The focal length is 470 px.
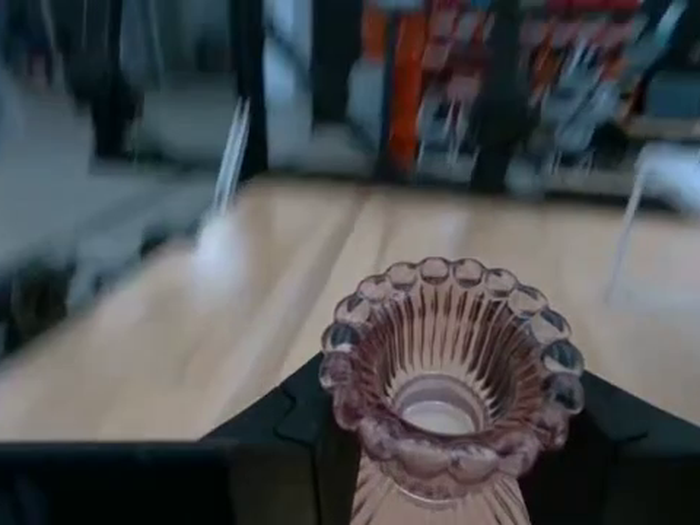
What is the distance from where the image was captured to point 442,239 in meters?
0.55

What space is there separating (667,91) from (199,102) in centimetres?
200.5

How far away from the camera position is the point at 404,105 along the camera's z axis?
101.03 inches

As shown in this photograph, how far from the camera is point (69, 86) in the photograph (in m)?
0.74

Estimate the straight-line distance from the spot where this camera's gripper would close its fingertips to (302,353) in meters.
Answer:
0.26

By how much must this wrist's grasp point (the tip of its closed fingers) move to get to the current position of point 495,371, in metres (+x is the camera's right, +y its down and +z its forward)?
(0.011, 0.003, -0.016)

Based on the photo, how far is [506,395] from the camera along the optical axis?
3.43 inches

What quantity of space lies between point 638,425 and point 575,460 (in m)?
0.01

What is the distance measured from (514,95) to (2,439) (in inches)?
25.41

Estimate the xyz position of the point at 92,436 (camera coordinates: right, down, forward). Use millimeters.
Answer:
(-150, 102, 282)

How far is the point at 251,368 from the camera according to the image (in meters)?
0.34

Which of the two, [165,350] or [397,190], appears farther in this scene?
[397,190]

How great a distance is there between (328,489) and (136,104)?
0.83 metres

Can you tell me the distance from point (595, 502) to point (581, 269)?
1.575 feet

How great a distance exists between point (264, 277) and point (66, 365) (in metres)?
0.18

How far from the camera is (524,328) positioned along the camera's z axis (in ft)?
0.28

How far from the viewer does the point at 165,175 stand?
31.08 inches

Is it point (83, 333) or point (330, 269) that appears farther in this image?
point (330, 269)

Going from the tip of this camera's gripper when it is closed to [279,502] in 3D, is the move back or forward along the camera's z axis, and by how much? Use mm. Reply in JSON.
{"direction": "back", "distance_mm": 62}

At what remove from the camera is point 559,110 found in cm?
209.8

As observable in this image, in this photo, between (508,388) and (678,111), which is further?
(678,111)

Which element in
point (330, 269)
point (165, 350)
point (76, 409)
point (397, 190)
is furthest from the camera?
point (397, 190)

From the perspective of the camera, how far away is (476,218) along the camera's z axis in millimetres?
622

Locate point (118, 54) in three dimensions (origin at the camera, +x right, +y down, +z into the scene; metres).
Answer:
(-0.353, -0.319, 0.739)

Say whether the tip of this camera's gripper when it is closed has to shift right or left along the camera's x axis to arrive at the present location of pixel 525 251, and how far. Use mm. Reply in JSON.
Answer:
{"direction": "right", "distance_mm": 185}

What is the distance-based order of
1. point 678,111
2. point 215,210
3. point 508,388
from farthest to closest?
point 678,111, point 215,210, point 508,388

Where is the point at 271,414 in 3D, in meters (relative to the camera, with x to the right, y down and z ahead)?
(-0.011, 0.021, 0.065)
